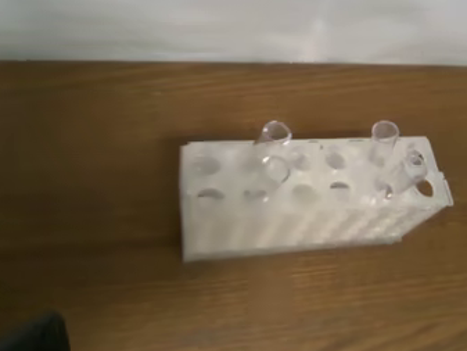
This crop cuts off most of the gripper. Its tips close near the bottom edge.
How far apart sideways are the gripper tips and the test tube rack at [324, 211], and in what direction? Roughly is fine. 16 millimeters to the right
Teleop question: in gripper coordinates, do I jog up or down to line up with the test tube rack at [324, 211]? Down
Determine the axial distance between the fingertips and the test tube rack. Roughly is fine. Roughly 193 millimeters
